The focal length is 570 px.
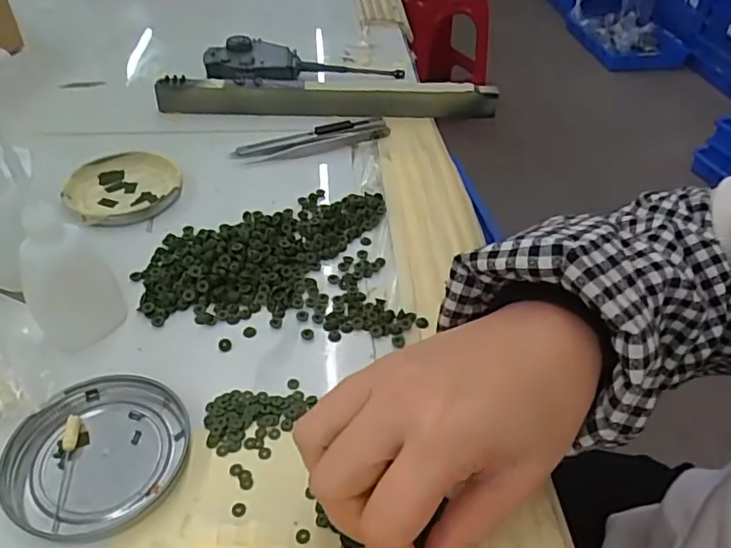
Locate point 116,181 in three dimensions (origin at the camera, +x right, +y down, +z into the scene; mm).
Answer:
(-186, -69, 427)

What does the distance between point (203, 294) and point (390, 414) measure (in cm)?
16.9

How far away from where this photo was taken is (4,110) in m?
0.488

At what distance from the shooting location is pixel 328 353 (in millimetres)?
315

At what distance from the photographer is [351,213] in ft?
1.311

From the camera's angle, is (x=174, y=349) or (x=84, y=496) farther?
(x=174, y=349)

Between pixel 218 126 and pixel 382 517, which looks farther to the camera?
pixel 218 126

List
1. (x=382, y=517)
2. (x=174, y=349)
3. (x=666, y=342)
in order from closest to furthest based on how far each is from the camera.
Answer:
(x=382, y=517) → (x=666, y=342) → (x=174, y=349)

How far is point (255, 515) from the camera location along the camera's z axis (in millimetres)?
249

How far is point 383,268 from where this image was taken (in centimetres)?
36.4

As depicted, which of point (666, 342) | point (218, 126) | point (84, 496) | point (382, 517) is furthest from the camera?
point (218, 126)

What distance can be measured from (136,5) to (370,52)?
586mm

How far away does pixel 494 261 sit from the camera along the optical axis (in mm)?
245

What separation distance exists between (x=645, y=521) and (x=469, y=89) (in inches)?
14.32

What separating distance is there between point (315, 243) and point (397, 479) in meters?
0.204

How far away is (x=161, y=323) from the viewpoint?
32.8 centimetres

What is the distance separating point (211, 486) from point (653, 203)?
293mm

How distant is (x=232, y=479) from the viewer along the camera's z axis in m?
0.260

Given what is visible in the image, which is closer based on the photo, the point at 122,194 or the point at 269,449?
the point at 269,449

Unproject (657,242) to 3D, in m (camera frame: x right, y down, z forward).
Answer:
(0.153, -0.017, 0.299)

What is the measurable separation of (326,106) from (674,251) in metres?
0.319

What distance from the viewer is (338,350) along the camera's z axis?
12.49 inches

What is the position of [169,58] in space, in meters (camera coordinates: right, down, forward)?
(-0.384, -0.423, 1.120)
